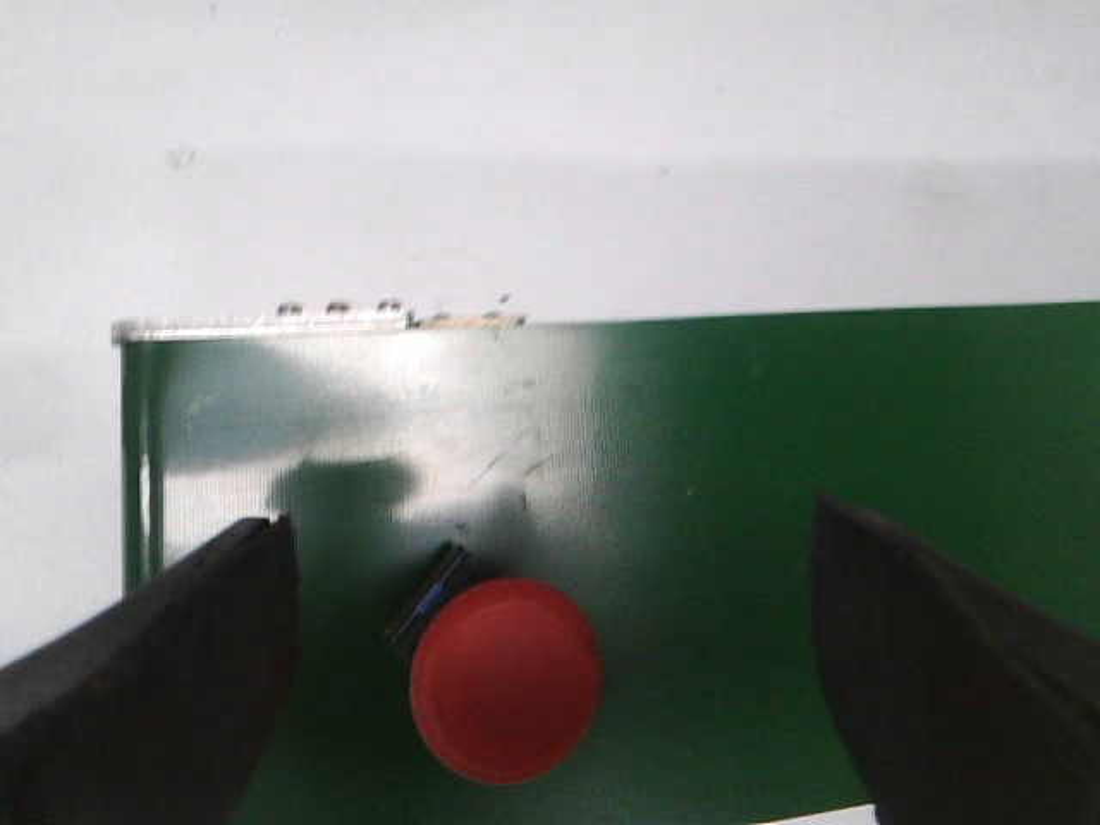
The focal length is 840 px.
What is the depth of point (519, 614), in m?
0.18
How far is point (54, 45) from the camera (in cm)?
29.7
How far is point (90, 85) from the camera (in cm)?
29.7
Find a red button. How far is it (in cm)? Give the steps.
Pixel: (506, 662)
Endpoints: (411, 681), (600, 681)
Size in pixels = 600 - 411 = 189 px
True size ~ 3.9 cm
Depth = focal length * true size / size in pixels = 840 * 3.9 / 189 = 17.3 cm
